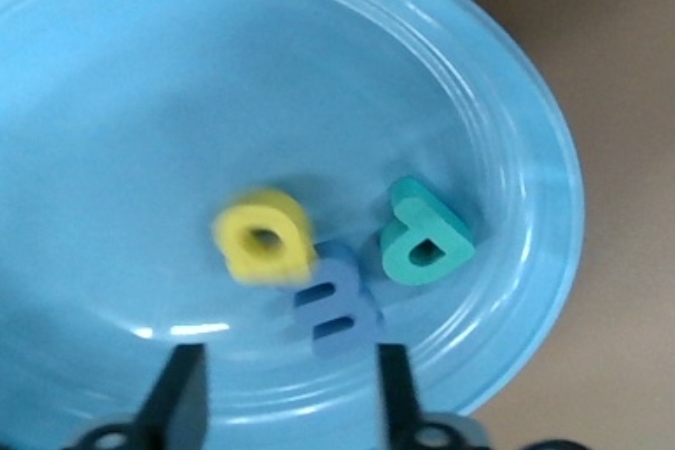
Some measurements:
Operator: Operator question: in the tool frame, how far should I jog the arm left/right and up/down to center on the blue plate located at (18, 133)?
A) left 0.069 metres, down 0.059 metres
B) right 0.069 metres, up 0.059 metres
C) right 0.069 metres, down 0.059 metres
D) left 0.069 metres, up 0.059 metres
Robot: D)
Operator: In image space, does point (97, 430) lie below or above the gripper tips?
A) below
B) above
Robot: A)
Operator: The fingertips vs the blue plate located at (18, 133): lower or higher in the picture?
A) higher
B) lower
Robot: B)
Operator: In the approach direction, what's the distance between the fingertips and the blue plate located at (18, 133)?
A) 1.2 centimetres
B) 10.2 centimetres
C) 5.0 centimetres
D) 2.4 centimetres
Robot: A)
